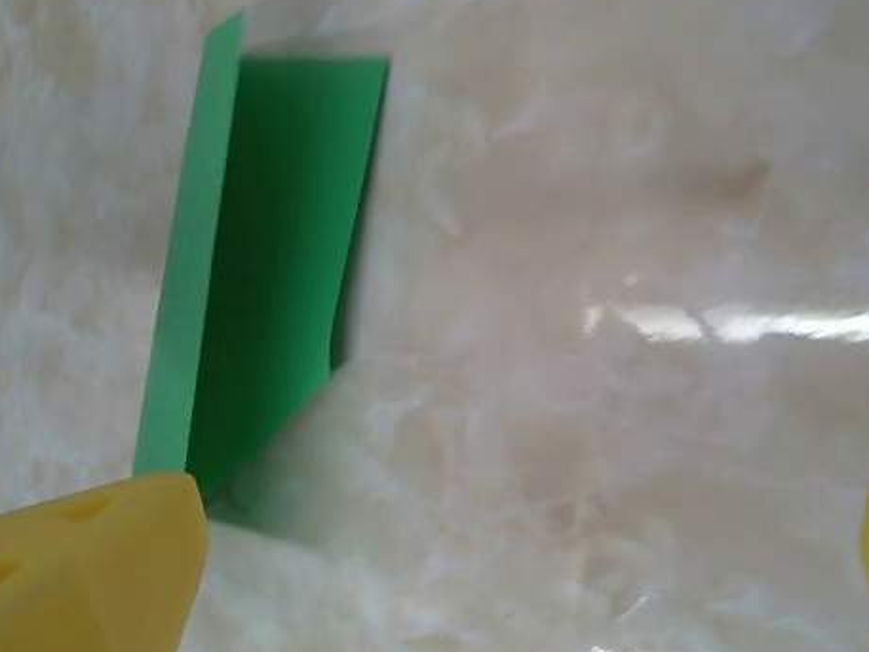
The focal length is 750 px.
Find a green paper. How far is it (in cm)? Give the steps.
Pixel: (270, 200)
Endpoints: (217, 489), (296, 57)
Size in the image = √((296 - 217)² + (489 - 57)²) = 439 px
Real size ≈ 15.3 cm
Depth = focal length × real size / size in the image = 750 × 15.3 / 439 = 26.1 cm
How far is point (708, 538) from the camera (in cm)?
16.0
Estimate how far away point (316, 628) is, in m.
0.23
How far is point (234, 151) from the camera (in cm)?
26.6
